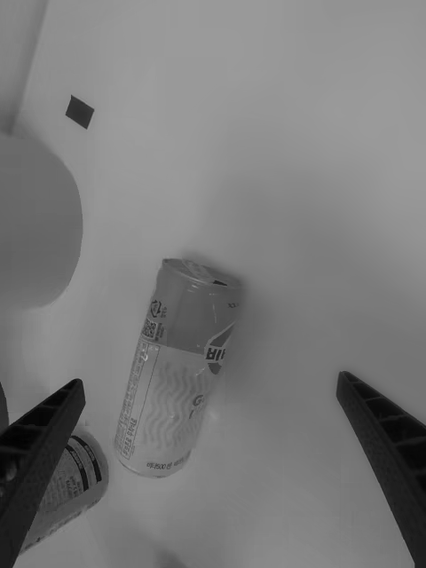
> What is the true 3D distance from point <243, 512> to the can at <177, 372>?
11.3 cm.
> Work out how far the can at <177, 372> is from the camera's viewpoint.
20.2 cm.
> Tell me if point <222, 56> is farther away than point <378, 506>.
Yes.
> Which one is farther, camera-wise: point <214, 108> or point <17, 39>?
Point <17, 39>.
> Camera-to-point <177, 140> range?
25.4 cm.
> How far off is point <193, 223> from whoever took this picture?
24.7 cm.
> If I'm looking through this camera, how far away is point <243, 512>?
23.0 cm.
